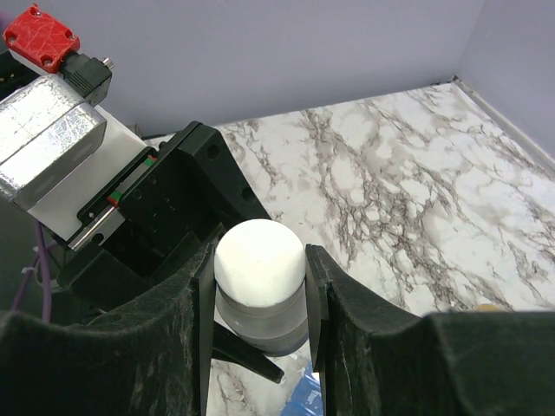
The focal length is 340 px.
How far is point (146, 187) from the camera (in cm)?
16.5
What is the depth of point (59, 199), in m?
0.15
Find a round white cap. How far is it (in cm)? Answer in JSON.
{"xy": [258, 260], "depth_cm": 13.9}
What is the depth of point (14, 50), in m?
0.12
